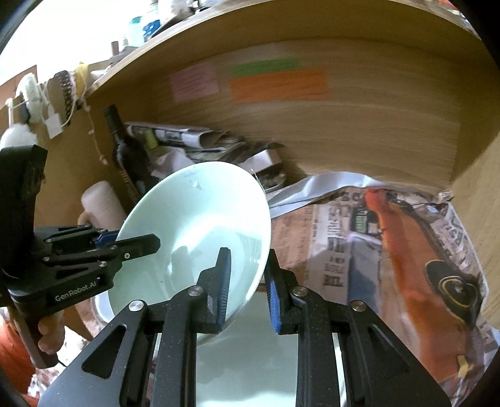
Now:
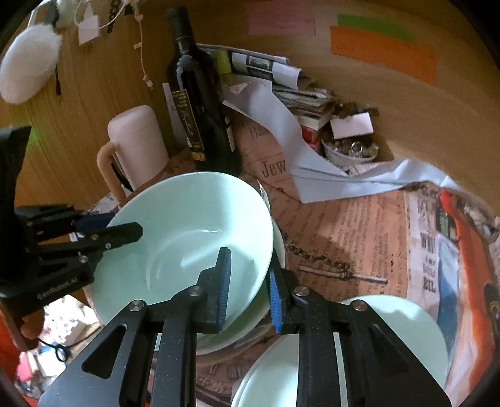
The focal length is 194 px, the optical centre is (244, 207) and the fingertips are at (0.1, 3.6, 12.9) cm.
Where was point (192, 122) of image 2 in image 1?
[134, 191]
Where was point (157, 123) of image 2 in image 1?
[114, 193]
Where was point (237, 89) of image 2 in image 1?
[161, 160]
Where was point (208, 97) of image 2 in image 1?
[142, 171]
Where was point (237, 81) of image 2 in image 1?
[161, 153]
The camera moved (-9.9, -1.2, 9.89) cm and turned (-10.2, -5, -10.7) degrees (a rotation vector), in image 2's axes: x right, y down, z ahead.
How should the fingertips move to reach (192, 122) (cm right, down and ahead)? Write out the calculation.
Same point in image 1: (134, 191)
Lens distortion: too large to triangulate
Depth ≈ 23.9 cm
Right of the camera ≈ -7.2 cm
Down from the camera ≈ -11.5 cm
Offset = (right, down, depth) - fingertips = (-7.2, -11.5, 23.9) - (0.1, 3.6, 12.9) = (-7.3, -15.1, 11.0) cm
Is that point where the fingertips would close? no
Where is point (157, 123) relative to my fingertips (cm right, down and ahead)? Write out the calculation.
Same point in image 1: (114, 193)
Lens distortion: too large to triangulate
Depth ≈ 25.8 cm
Right of the camera ≈ -13.6 cm
Down from the camera ≈ -13.0 cm
Offset = (right, down, depth) - fingertips = (-13.6, -13.0, 25.8) - (0.1, 3.6, 12.9) = (-13.7, -16.6, 12.9) cm
Is that point where the fingertips would close? no
